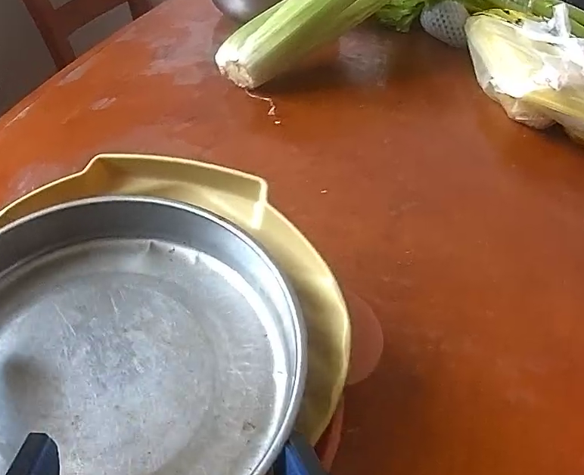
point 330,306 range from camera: 14.6 centimetres
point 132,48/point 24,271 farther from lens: point 132,48
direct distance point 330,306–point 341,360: 1.8 centimetres
